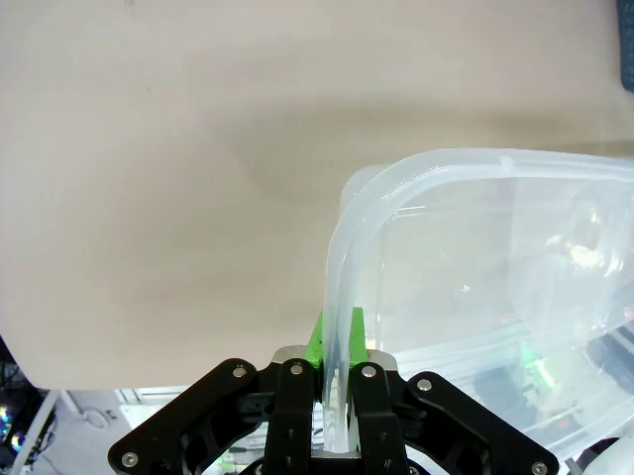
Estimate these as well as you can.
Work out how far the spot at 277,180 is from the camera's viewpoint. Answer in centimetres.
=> 32.5 centimetres
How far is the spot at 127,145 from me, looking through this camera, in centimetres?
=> 29.4 centimetres
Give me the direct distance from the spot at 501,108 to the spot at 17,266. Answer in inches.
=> 22.6 inches
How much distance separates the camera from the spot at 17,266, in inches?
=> 12.7 inches
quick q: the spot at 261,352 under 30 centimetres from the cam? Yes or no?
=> No
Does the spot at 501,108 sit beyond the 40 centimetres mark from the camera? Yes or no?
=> No
